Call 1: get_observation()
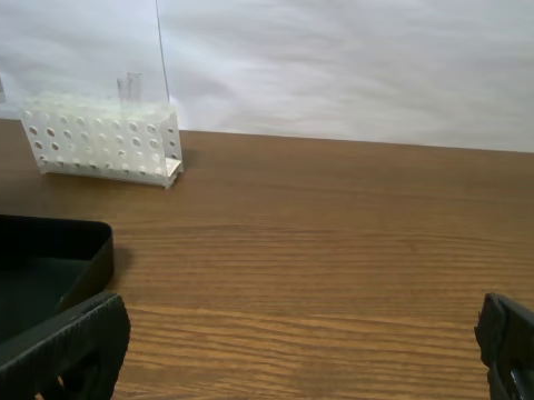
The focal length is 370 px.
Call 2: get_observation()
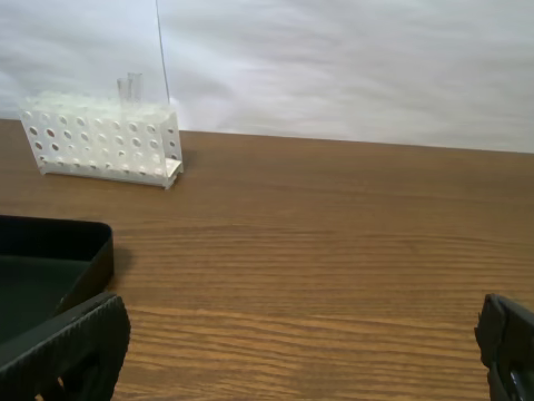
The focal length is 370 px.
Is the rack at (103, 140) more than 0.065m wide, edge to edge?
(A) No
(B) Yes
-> B
